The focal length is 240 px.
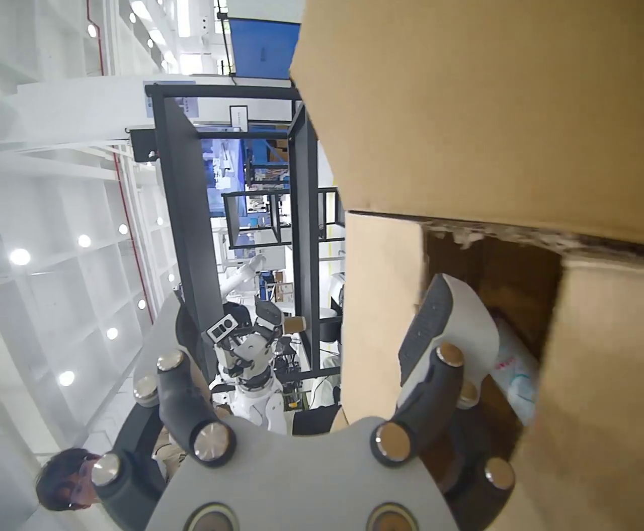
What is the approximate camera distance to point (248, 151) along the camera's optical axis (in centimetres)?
274.9

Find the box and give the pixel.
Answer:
(453, 101)

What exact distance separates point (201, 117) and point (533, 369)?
11.160 ft

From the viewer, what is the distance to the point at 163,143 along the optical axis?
0.52 metres

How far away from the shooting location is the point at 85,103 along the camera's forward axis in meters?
2.57

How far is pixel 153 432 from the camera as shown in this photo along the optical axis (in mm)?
72

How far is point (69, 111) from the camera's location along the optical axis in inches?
100.39

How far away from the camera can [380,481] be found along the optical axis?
0.161 ft

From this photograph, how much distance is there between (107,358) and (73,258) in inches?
68.13

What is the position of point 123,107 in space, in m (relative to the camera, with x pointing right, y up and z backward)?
(-2.263, 1.920, -2.686)

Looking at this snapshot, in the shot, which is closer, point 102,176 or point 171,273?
point 102,176

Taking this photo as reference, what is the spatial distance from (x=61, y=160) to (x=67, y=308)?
2.15 meters

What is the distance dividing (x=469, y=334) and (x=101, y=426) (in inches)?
201.15

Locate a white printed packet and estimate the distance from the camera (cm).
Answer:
[512,372], 19.1 cm

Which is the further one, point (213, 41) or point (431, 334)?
point (213, 41)

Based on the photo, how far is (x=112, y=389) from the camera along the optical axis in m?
3.88

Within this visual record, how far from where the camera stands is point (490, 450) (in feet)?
0.22

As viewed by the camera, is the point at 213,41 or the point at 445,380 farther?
the point at 213,41

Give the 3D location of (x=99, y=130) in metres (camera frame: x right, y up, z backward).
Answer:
(-2.568, 1.656, -2.710)
